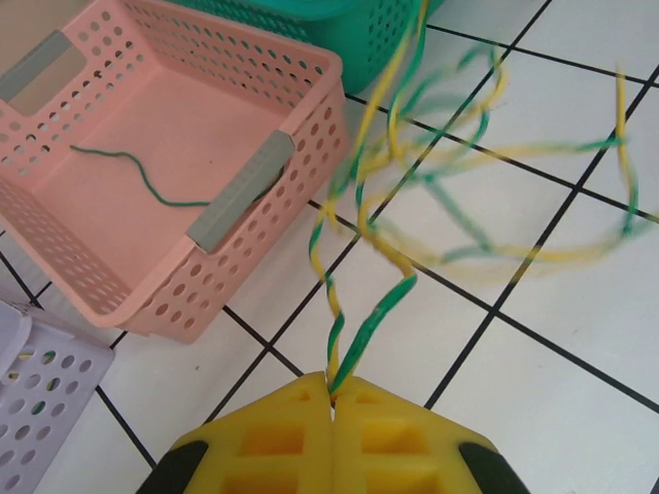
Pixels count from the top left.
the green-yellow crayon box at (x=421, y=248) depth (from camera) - No green-yellow crayon box in this image
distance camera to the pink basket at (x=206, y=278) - 25.5 cm
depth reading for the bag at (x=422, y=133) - No bag in this image
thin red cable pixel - Not visible
